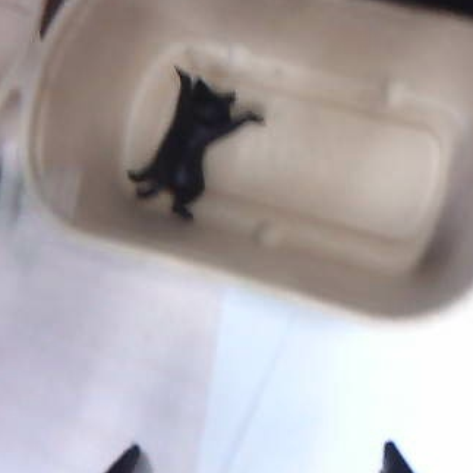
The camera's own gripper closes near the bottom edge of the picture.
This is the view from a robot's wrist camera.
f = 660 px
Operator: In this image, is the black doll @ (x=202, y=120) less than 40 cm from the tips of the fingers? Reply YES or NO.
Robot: YES
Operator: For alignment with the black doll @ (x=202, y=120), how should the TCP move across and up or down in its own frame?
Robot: 4.8 cm to the left; 3.7 cm down
